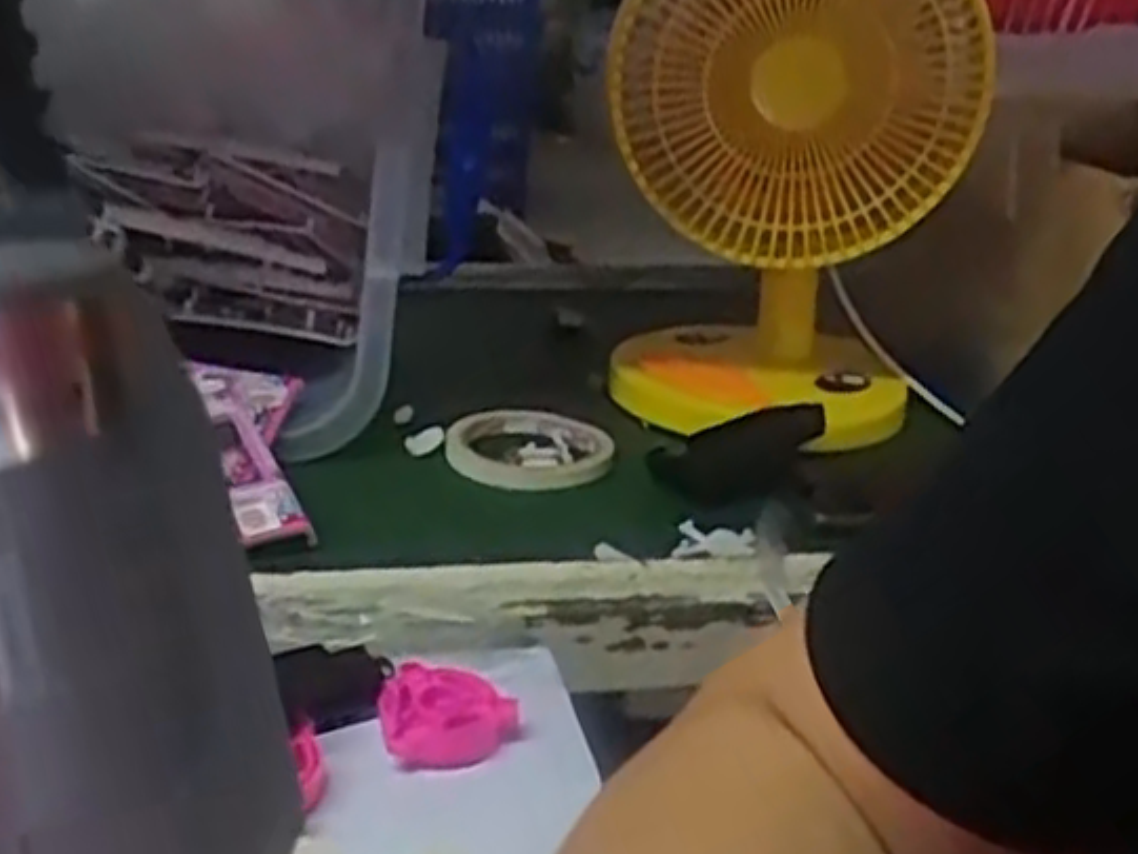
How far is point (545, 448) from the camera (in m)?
0.799
